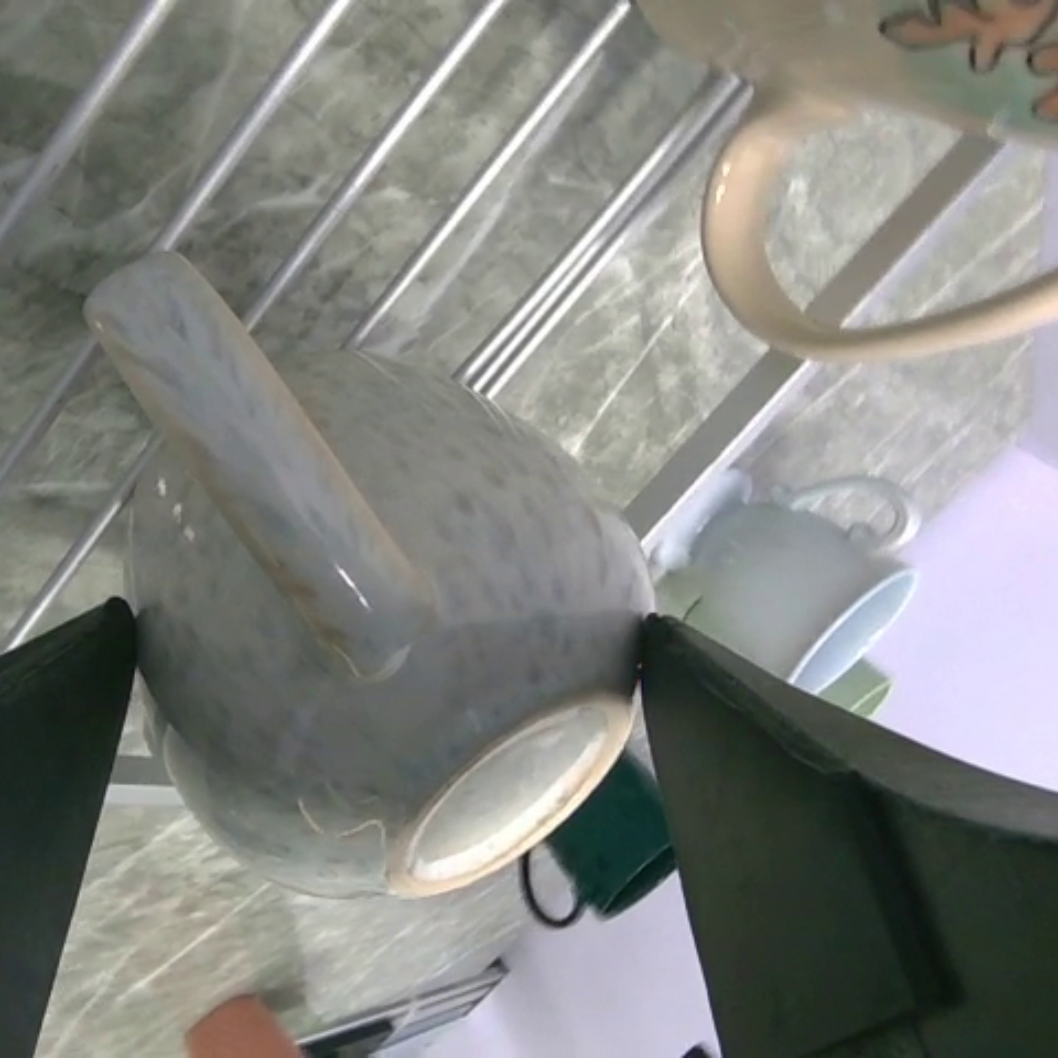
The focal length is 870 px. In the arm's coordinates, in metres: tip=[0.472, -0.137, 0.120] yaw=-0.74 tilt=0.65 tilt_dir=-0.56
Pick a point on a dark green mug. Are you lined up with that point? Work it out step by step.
Dark green mug: at (613, 847)
Going straight down, the gripper lands at: (392, 636)
Offset right in the picture ~ 0.181 m
Offset up in the picture ~ -0.379 m
Picture right, in the arm's axes = (cos(yaw), sin(yaw)) = (cos(-0.74), sin(-0.74)) = (0.738, -0.674)
Picture up, in the arm's axes = (-sin(yaw), cos(yaw)) = (0.674, 0.738)
Move = offset right * picture right + offset up * picture up = 0.181 * (0.738, -0.674) + (-0.379) * (0.674, 0.738) = (-0.122, -0.402) m
Goal = tip + move = (0.472, -0.137) + (-0.122, -0.402) = (0.350, -0.539) m
Distance to move = sqrt((-0.122)**2 + (-0.402)**2) = 0.420 m
Lined up (within 0.02 m)? 0.420 >= 0.02, so no
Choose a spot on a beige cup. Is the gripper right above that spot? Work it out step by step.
Beige cup: at (1039, 71)
Going straight down, the gripper lands at: (392, 636)
Offset right in the picture ~ 0.094 m
Offset up in the picture ~ 0.080 m
Picture right, in the arm's axes = (cos(yaw), sin(yaw)) = (cos(-0.74), sin(-0.74)) = (0.738, -0.674)
Picture up, in the arm's axes = (-sin(yaw), cos(yaw)) = (0.674, 0.738)
Move = offset right * picture right + offset up * picture up = 0.094 * (0.738, -0.674) + 0.080 * (0.674, 0.738) = (0.123, -0.004) m
Goal = tip + move = (0.472, -0.137) + (0.123, -0.004) = (0.595, -0.141) m
Distance to move = sqrt(0.123**2 + (-0.004)**2) = 0.123 m
Lined up (within 0.02 m)? 0.123 >= 0.02, so no
